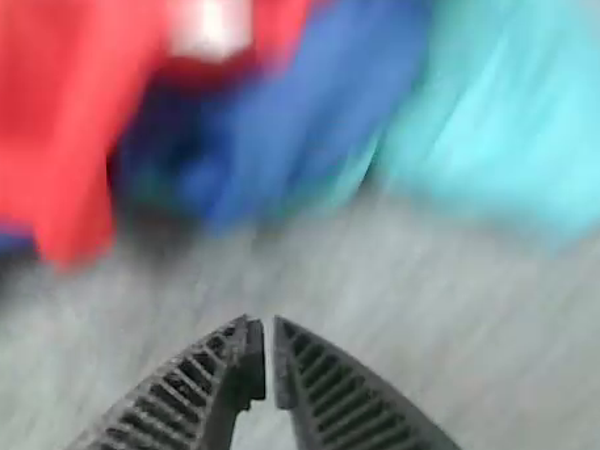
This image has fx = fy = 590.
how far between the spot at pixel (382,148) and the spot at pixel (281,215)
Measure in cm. Around 4.9cm
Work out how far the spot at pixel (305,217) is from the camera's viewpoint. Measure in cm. Around 24.7cm
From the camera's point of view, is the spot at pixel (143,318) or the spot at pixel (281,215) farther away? The spot at pixel (281,215)
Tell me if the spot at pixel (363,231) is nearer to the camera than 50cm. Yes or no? Yes
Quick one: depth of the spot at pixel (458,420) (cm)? Around 22.4cm
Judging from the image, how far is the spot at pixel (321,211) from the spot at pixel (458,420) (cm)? Around 9.8cm
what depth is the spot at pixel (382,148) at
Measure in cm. Around 24.5cm
